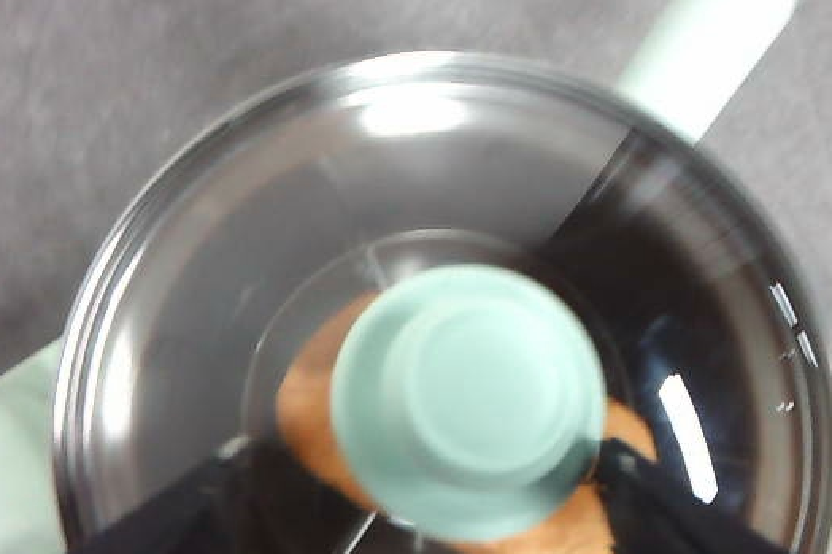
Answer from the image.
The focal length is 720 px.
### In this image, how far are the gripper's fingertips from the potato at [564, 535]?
0.049m

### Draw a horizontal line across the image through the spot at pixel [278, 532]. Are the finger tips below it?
no

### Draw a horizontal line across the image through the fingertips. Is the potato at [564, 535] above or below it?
below

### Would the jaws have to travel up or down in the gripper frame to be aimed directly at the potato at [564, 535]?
down

